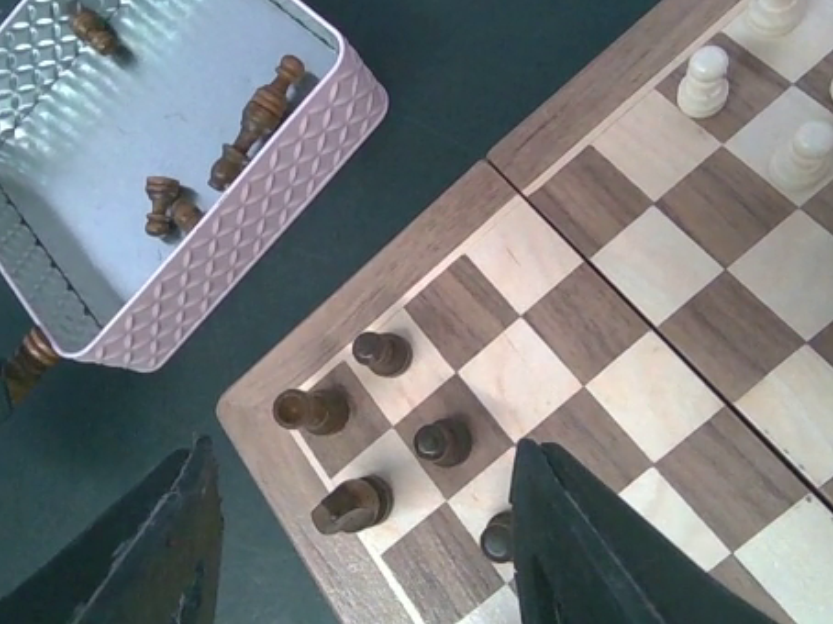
fingertip plane to the board at (380, 290) (cm): 16.1
sideways alignment to the board at (380, 290) (cm; count right as positive): 0.8
